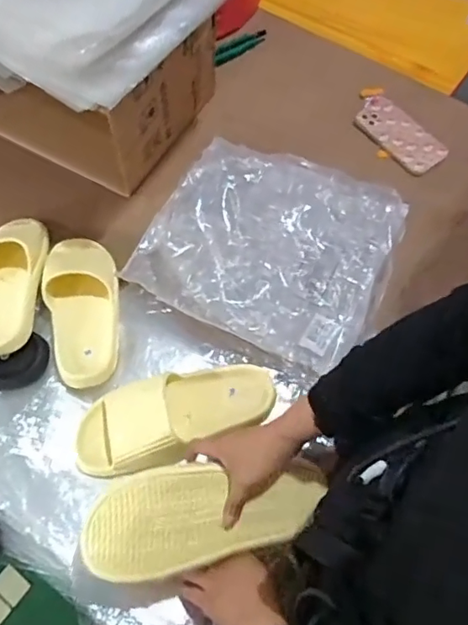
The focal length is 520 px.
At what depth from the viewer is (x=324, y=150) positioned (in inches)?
35.14

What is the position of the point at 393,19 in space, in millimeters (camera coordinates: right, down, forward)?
(312, -572, 998)

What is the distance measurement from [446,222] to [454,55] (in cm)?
44.1

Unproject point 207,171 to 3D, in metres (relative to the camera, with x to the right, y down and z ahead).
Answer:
(-0.041, -0.222, 0.807)

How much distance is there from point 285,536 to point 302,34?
888mm

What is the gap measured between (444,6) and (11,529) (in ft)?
3.838

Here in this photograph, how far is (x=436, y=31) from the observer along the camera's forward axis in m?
1.016

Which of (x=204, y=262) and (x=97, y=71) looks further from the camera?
(x=204, y=262)

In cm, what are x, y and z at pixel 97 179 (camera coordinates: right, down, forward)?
(-22.9, -22.4, 86.2)

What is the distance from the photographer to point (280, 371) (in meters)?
0.722

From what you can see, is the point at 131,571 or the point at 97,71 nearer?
the point at 131,571

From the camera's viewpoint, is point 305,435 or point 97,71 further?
point 97,71

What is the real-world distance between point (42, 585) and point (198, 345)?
0.346m

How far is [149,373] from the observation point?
713mm

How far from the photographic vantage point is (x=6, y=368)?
27.53 inches

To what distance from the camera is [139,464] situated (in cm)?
64.8

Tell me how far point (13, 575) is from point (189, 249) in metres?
0.477

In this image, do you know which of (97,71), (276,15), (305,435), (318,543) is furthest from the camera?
(276,15)

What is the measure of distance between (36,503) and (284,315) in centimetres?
40.2

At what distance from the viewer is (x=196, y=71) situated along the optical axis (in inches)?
33.74

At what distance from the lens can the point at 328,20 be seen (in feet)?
3.300

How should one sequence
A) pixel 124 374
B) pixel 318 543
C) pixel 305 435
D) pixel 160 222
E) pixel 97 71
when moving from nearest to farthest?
1. pixel 318 543
2. pixel 305 435
3. pixel 97 71
4. pixel 124 374
5. pixel 160 222

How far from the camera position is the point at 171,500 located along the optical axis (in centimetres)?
55.1
